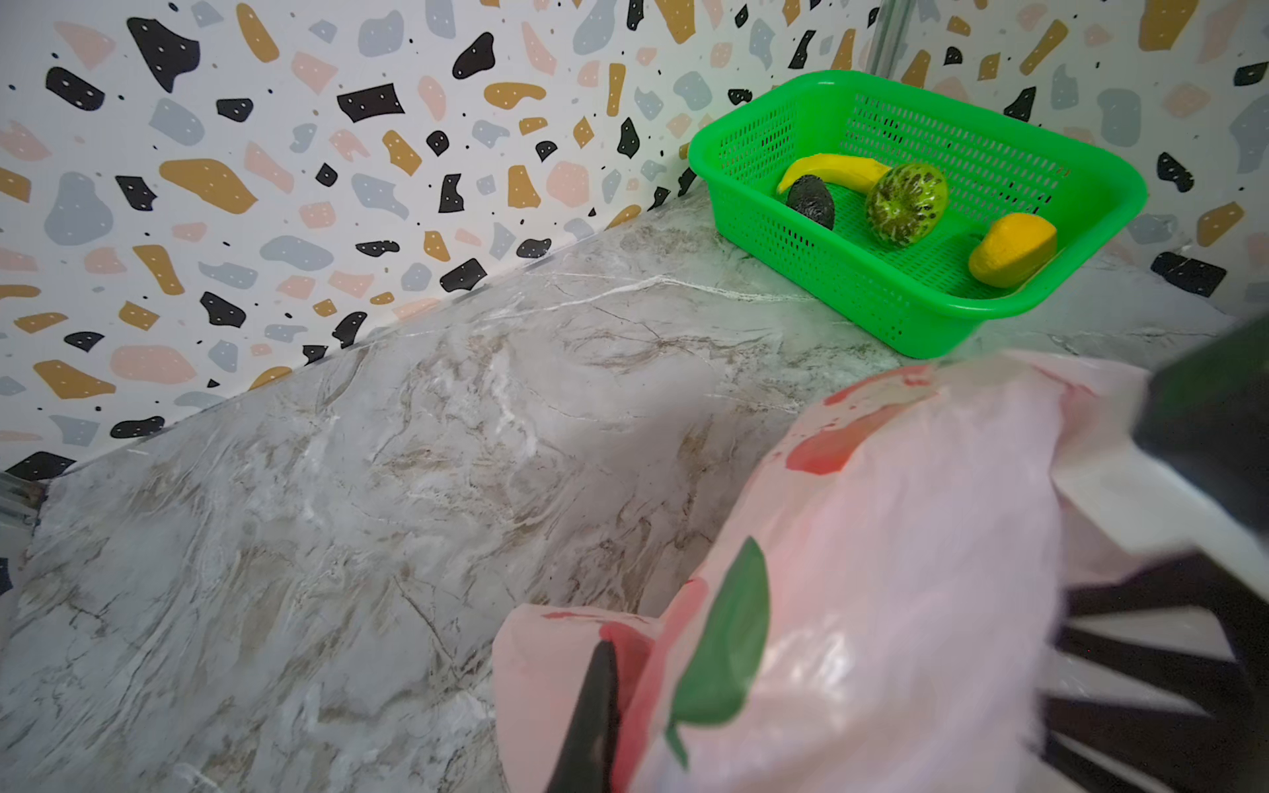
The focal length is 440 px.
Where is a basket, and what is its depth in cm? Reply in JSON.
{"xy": [909, 293], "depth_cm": 35.7}
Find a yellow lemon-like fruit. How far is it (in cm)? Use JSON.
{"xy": [1015, 249], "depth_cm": 42.3}
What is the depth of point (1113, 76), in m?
0.462
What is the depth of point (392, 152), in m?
0.442
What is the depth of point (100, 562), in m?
0.402
